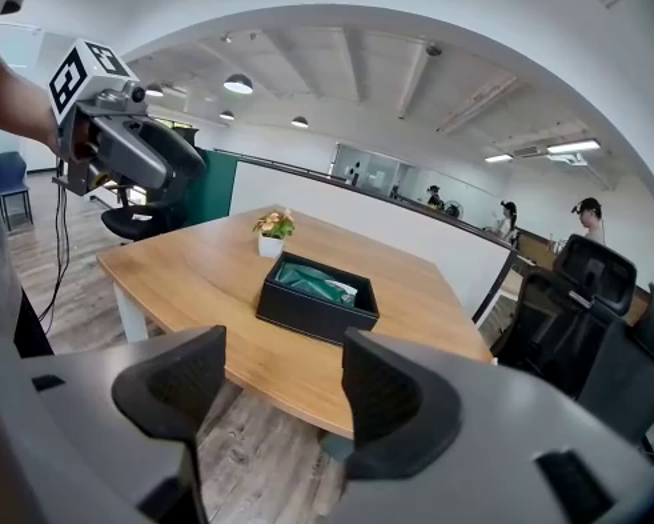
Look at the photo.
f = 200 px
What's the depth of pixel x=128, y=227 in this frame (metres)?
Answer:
0.938 metres
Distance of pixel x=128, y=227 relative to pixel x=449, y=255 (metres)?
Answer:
2.046 metres
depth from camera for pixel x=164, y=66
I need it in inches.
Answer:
98.3 inches
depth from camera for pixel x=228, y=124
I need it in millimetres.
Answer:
5040 millimetres
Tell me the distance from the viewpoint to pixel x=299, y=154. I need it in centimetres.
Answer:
573.4 centimetres
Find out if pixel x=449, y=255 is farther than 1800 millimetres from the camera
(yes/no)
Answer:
no
